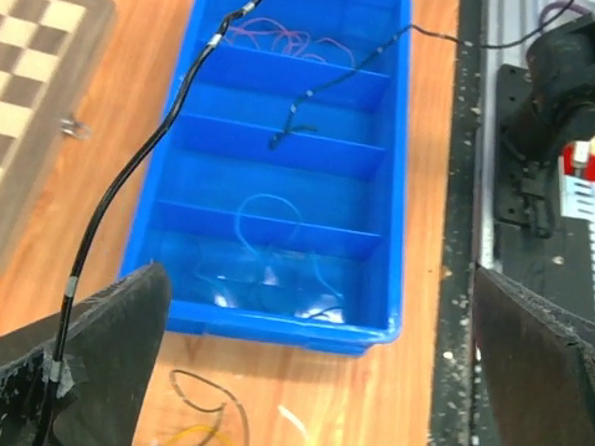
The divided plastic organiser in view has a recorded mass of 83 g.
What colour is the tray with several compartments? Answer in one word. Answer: Blue
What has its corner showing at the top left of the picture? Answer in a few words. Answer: A checkered board, like a chessboard
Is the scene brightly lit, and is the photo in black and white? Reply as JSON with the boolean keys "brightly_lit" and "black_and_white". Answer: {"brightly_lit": true, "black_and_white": false}
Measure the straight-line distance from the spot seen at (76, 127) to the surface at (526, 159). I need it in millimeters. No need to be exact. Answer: 441
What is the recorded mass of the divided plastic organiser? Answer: The divided plastic organiser has a recorded mass of 83 g.
